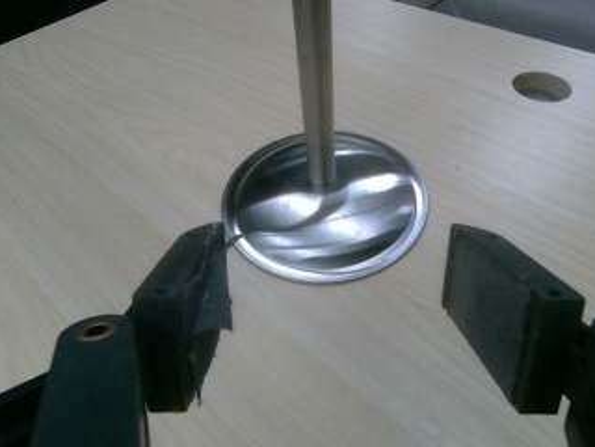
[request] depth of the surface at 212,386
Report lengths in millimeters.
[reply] 216
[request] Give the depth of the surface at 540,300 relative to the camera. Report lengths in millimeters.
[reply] 68
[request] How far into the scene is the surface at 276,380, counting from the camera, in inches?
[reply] 8.5
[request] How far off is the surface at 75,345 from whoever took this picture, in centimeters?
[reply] 6.1
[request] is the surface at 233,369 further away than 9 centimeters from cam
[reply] Yes
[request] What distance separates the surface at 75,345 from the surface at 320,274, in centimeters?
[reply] 19.7
